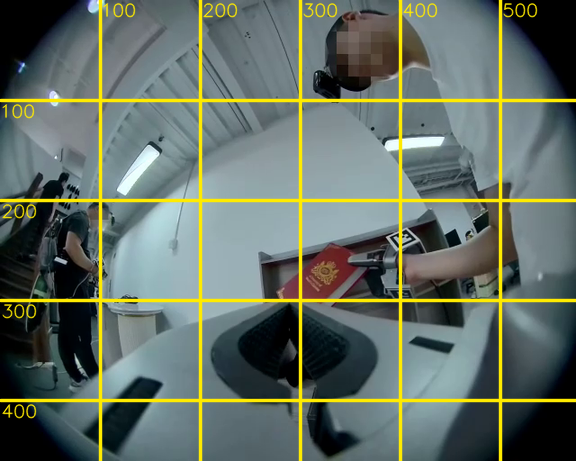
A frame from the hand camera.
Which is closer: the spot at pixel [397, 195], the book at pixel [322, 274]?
The book at pixel [322, 274].
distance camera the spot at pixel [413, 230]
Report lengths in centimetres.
52.3 centimetres.
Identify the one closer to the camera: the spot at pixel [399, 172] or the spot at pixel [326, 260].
The spot at pixel [326, 260].
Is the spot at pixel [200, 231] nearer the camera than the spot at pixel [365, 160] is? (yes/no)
No.
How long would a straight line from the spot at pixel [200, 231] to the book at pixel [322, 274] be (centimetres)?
112.5 centimetres.
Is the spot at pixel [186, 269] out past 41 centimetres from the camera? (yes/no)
Yes.
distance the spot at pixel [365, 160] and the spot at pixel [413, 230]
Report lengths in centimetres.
57.4 centimetres.
